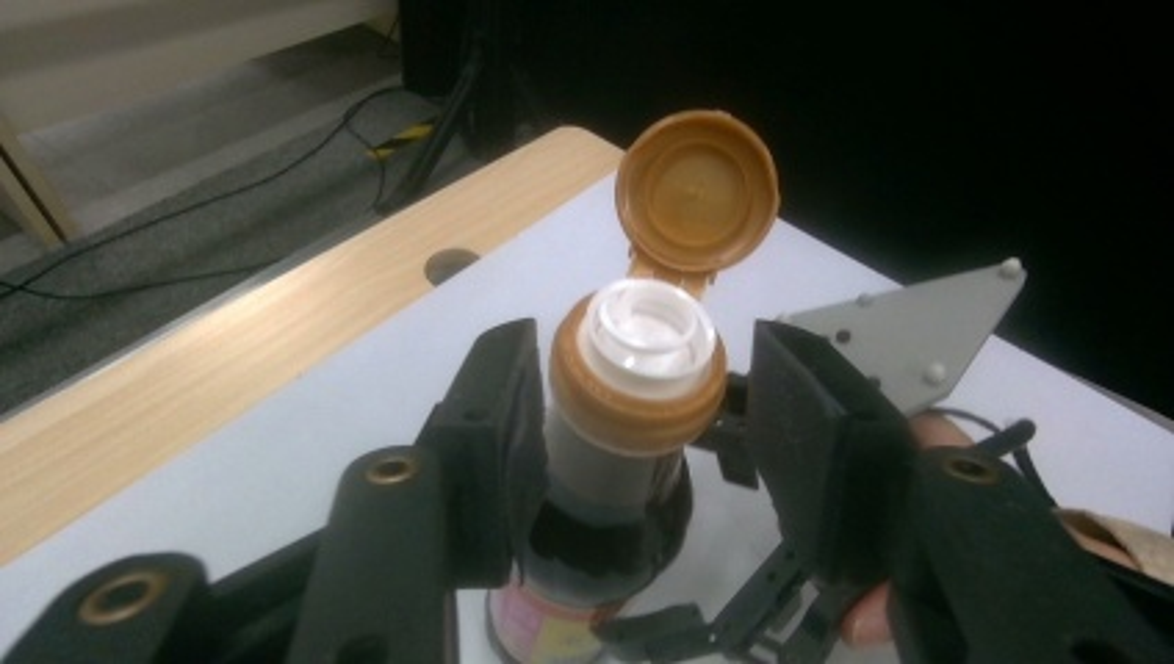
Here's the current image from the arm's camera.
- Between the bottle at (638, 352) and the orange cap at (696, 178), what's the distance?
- About 4.9 cm.
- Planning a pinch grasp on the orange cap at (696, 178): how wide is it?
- About 3.8 cm.
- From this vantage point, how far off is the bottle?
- About 12.9 cm.
